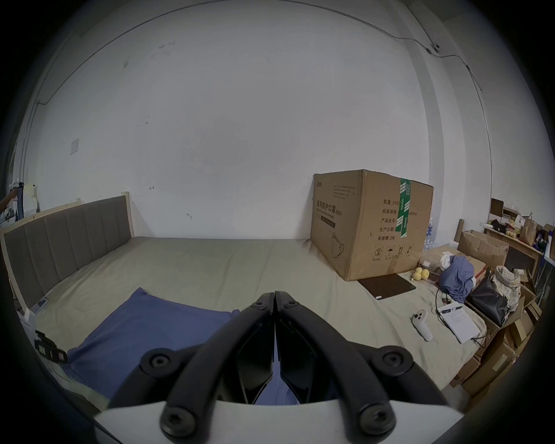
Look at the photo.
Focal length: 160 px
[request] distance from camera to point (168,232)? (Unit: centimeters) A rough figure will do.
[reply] ~112 cm
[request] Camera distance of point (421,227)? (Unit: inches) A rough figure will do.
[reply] ~26 in
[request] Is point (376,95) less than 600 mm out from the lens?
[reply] no
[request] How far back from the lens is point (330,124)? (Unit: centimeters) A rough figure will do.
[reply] ~107 cm
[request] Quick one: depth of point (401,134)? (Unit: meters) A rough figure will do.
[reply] ~1.12 m
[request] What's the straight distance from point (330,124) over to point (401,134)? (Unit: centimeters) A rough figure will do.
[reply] ~78 cm
